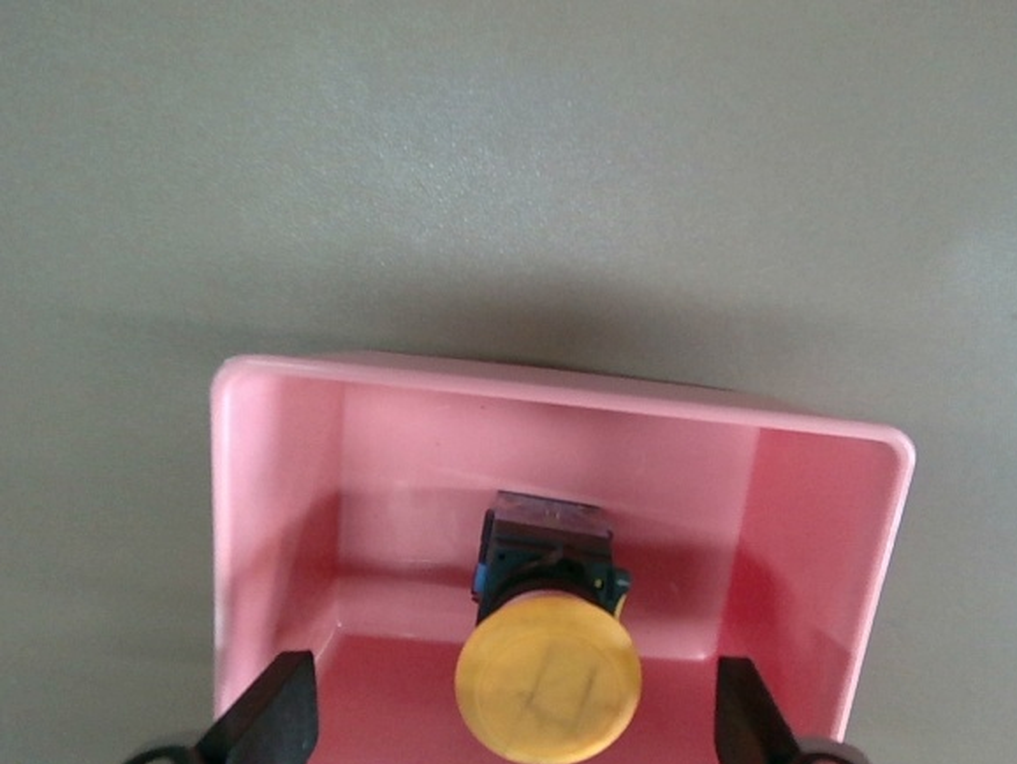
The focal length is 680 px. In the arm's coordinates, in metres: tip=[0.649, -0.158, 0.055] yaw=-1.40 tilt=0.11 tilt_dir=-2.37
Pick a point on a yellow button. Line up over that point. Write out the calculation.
Yellow button: pixel (548, 687)
Going straight down, the gripper lands at: (522, 673)
Gap right in the picture ~ 0.005 m
Gap up in the picture ~ 0.011 m (measured parallel to the ground, though from here the point appears below the landing spot)
Picture right, in the arm's axes = (cos(yaw), sin(yaw)) = (cos(-1.40), sin(-1.40)) = (0.170, -0.985)
Picture up, in the arm's axes = (-sin(yaw), cos(yaw)) = (0.985, 0.170)
Move = gap right * picture right + gap up * picture up = 0.005 * (0.170, -0.985) + 0.011 * (0.985, 0.170) = (0.012, -0.003) m
Target = tip + move = (0.649, -0.158) + (0.012, -0.003) = (0.661, -0.161) m
Length of the move = sqrt(0.012**2 + (-0.003)**2) = 0.012 m
Already lined up (within 0.02 m)? 0.012 < 0.02, so yes
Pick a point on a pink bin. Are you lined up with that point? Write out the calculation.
Pink bin: pixel (563, 396)
Going straight down, the gripper lands at: (522, 673)
Gap right in the picture ~ 0.010 m
Gap up in the picture ~ 0.069 m
Picture right, in the arm's axes = (cos(yaw), sin(yaw)) = (cos(-1.40), sin(-1.40)) = (0.170, -0.985)
Picture up, in the arm's axes = (-sin(yaw), cos(yaw)) = (0.985, 0.170)
Move = gap right * picture right + gap up * picture up = 0.010 * (0.170, -0.985) + 0.069 * (0.985, 0.170) = (0.070, 0.002) m
Target = tip + move = (0.649, -0.158) + (0.070, 0.002) = (0.719, -0.156) m
Length of the move = sqrt(0.070**2 + 0.002**2) = 0.070 m
Lined up (within 0.02 m)? 0.070 >= 0.02, so no
